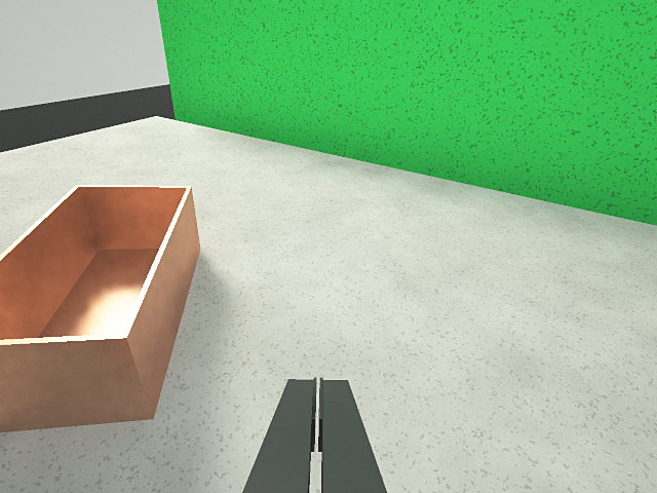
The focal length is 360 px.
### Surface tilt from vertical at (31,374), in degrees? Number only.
0

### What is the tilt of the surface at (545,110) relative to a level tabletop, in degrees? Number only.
90

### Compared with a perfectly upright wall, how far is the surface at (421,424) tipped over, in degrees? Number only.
90

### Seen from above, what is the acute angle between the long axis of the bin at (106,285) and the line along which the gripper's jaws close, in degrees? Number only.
82

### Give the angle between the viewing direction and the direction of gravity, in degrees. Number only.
57

